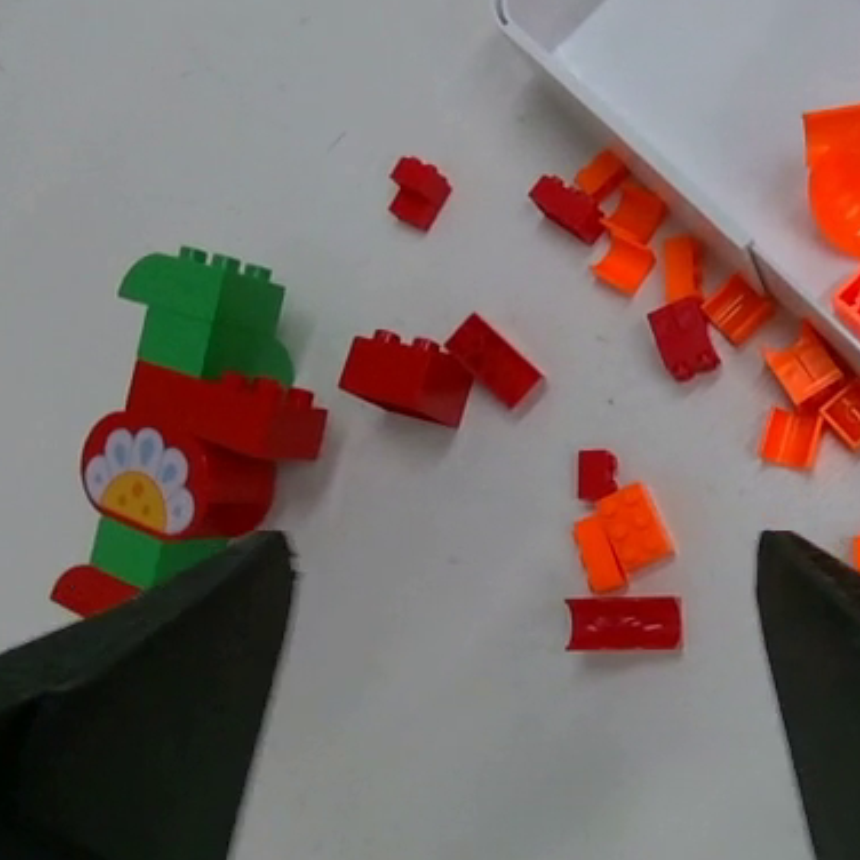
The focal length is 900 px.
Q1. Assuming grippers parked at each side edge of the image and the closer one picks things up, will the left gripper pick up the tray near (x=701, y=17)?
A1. no

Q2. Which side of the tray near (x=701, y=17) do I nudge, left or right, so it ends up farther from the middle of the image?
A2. left

